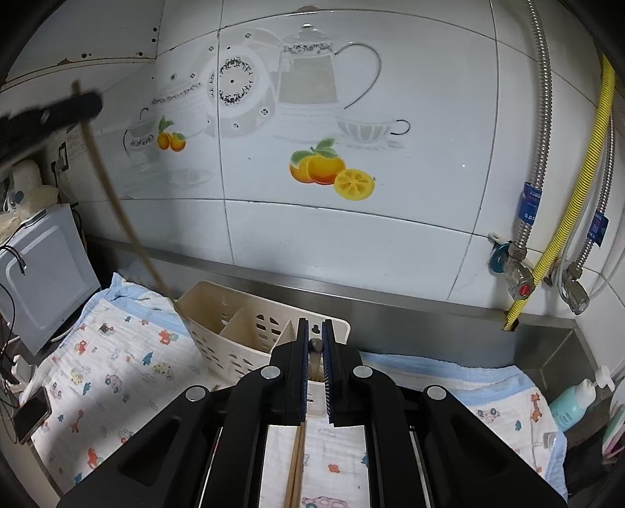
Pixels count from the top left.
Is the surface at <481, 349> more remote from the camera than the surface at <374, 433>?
Yes.
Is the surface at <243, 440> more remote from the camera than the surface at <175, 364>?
No.
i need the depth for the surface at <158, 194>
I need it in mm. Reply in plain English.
Along the camera's viewing axis, the surface at <158, 194> is 339 mm out.
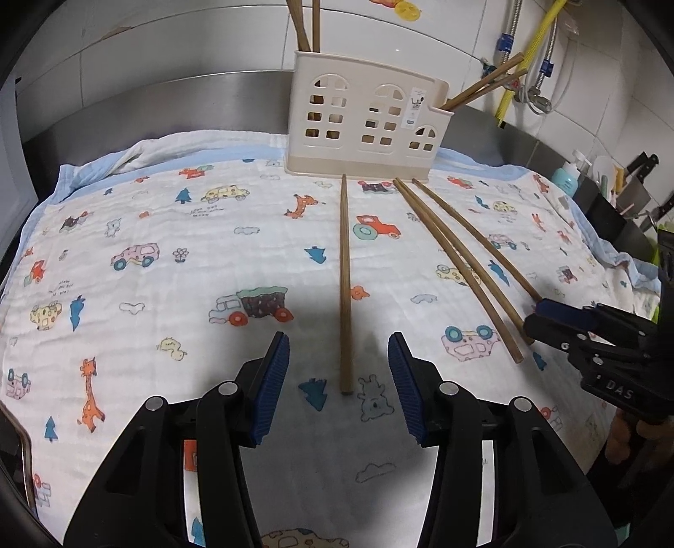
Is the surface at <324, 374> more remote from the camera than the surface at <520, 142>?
No.
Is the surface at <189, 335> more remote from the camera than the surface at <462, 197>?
No.
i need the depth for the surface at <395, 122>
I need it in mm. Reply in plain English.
Along the camera's viewing axis, the surface at <395, 122> is 249 mm out.
